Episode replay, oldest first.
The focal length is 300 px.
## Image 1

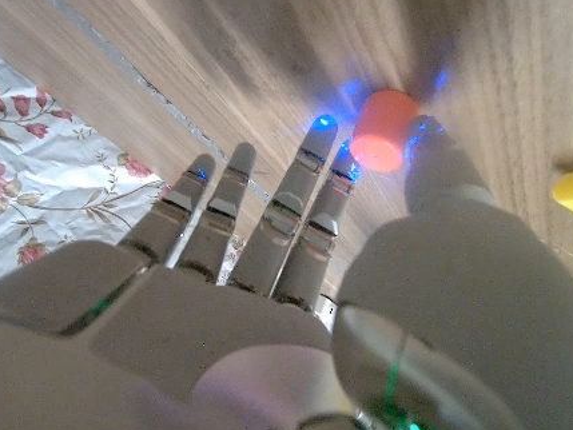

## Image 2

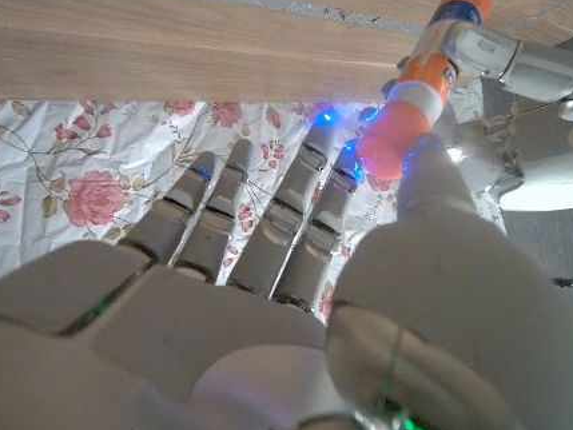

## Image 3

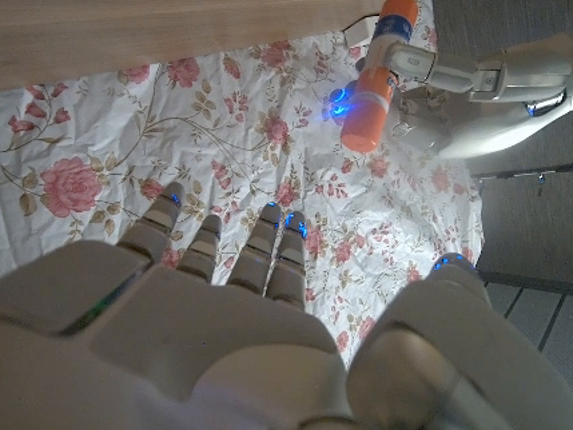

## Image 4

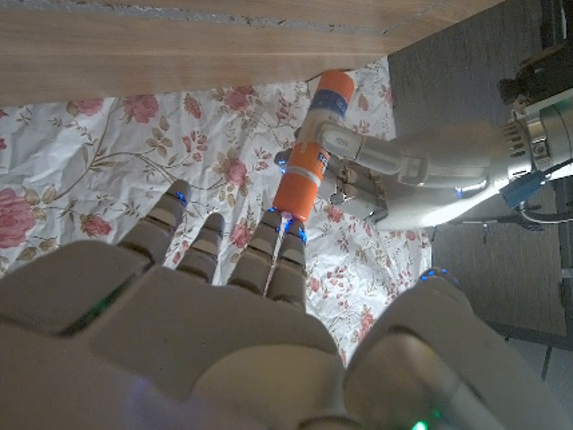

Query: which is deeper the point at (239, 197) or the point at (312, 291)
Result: point at (312, 291)
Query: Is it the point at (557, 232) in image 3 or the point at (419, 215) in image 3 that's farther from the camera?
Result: point at (557, 232) in image 3
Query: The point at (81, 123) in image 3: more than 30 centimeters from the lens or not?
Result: Yes
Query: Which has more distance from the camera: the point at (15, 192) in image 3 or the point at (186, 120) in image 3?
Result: point at (186, 120) in image 3
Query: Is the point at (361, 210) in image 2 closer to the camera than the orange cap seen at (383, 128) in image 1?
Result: No
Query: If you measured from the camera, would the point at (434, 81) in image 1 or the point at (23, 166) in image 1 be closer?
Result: point at (434, 81) in image 1
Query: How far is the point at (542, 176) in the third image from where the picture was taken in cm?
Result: 167.7
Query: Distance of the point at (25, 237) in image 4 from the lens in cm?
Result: 42.4
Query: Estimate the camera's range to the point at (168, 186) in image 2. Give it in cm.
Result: 50.8
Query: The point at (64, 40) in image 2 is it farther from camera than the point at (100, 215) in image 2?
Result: No
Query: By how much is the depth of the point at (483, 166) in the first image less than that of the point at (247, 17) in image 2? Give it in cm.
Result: 19.0
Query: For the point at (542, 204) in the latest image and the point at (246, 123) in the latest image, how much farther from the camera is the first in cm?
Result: 93.5
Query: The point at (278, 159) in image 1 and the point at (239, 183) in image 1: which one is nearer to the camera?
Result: point at (239, 183) in image 1
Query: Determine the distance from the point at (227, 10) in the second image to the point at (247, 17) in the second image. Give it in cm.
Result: 2.6
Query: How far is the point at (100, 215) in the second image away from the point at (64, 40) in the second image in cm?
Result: 23.1
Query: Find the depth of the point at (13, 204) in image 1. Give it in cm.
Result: 38.5
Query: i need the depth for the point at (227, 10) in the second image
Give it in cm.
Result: 32.4
